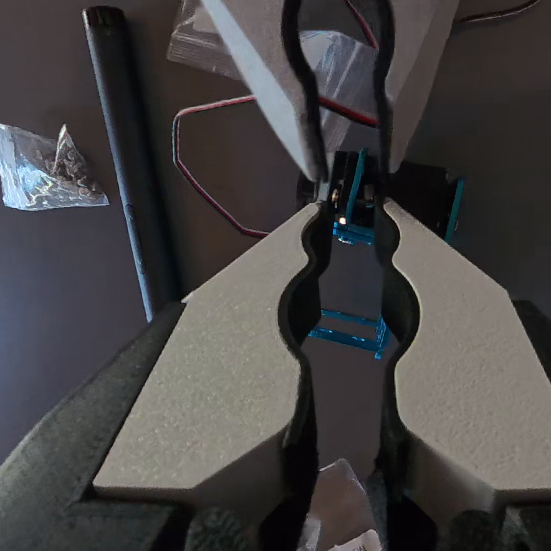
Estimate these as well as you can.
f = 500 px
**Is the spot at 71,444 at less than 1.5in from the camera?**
No

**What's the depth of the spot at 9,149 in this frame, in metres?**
Depth: 0.252m.

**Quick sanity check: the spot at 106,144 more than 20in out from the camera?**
No

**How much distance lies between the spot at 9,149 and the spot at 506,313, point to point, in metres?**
roughly 0.240m

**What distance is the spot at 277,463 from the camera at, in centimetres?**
About 7.2cm.

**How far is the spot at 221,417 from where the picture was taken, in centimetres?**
About 7.7cm.

